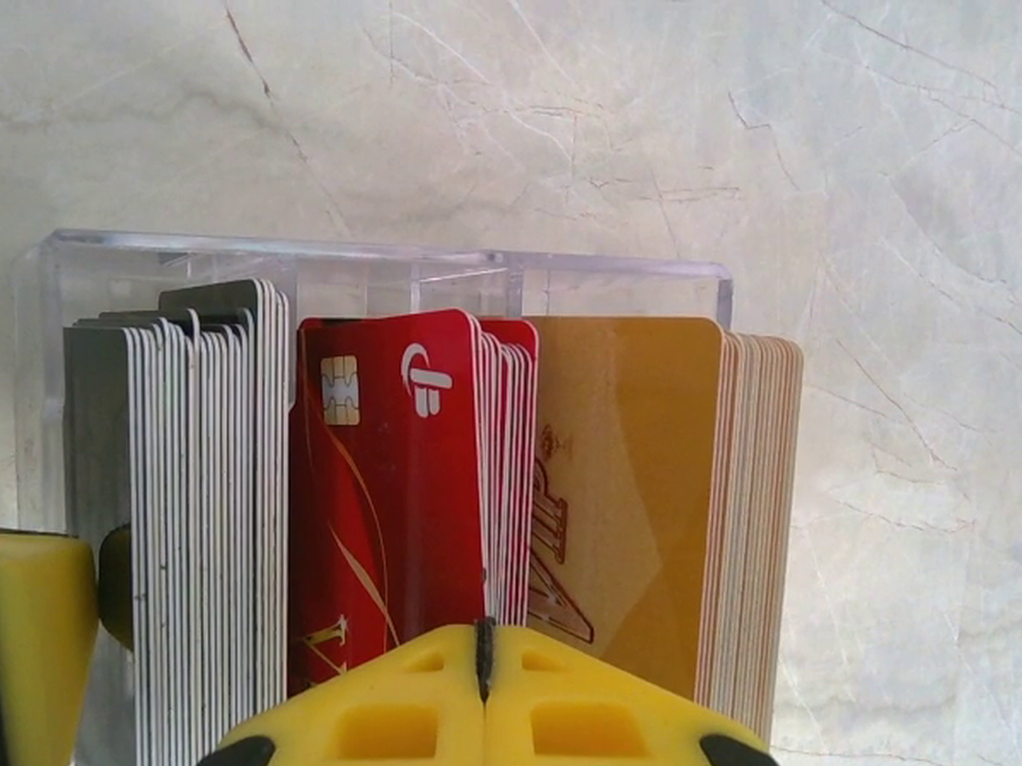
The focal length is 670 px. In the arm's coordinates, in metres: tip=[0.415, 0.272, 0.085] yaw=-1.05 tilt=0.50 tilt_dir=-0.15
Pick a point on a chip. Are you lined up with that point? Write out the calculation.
Chip: pixel (342, 391)
Going straight down, the gripper lands at: (388, 540)
Offset right in the picture ≈ -0.015 m
Offset up in the picture ≈ 0.038 m
Picture right, in the arm's axes = (cos(yaw), sin(yaw)) = (cos(-1.05), sin(-1.05)) = (0.498, -0.867)
Picture up, in the arm's axes = (-sin(yaw), cos(yaw)) = (0.867, 0.498)
Move = offset right × picture right + offset up × picture up = -0.015 × (0.498, -0.867) + 0.038 × (0.867, 0.498) = (0.025, 0.032) m
Goal = tip + move = (0.415, 0.272) + (0.025, 0.032) = (0.440, 0.304) m
Length of the move = √(0.025² + 0.032²) = 0.041 m
Lined up (within 0.02 m)? 0.041 ≥ 0.02, so no
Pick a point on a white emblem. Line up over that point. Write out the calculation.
White emblem: pixel (425, 379)
Going straight down, the gripper lands at: (388, 540)
Offset right in the picture ≈ -0.005 m (measured in the arm's xy plane; from this camera angle, the point appears right of the landing spot)
Offset up in the picture ≈ 0.040 m
Picture right, in the arm's axes = (cos(yaw), sin(yaw)) = (cos(-1.05), sin(-1.05)) = (0.498, -0.867)
Picture up, in the arm's axes = (-sin(yaw), cos(yaw)) = (0.867, 0.498)
Move = offset right × picture right + offset up × picture up = -0.005 × (0.498, -0.867) + 0.040 × (0.867, 0.498) = (0.032, 0.024) m
Goal = tip + move = (0.415, 0.272) + (0.032, 0.024) = (0.447, 0.296) m
Length of the move = √(0.032² + 0.024²) = 0.040 m
Lined up already (within 0.02 m)? 0.040 ≥ 0.02, so no
